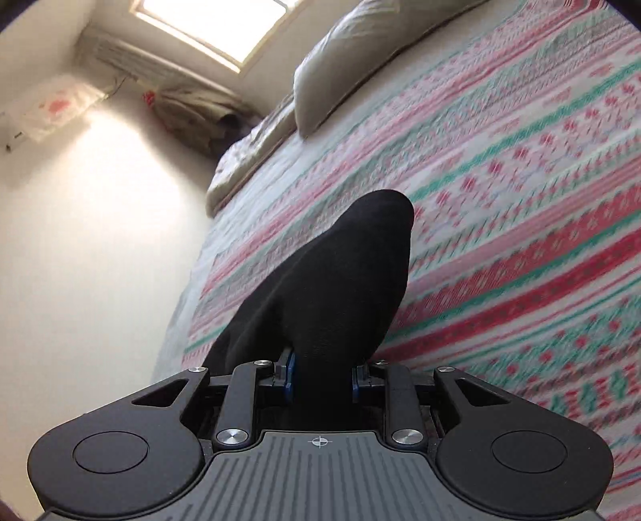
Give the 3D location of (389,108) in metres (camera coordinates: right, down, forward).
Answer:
(0.108, -0.275, 0.423)

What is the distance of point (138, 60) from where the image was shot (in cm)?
158.2

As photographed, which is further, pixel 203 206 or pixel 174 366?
pixel 203 206

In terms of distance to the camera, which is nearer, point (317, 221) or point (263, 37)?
point (317, 221)

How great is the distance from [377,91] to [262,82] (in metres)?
1.869

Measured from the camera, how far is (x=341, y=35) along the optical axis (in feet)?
1.884

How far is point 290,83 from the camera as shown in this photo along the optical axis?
1.891 metres

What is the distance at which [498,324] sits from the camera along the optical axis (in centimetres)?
14.9

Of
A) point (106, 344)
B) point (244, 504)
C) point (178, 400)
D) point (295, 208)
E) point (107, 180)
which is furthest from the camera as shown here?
point (107, 180)

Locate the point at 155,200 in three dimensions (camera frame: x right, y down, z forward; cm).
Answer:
(-107.9, -48.2, 164.4)

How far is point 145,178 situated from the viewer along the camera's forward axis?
165.3 centimetres

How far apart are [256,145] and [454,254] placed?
1.156 m

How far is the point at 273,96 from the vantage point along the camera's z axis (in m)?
1.971

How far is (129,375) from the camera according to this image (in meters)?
1.153

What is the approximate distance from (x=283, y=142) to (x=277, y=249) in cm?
63.8

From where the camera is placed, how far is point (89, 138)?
140.6 centimetres
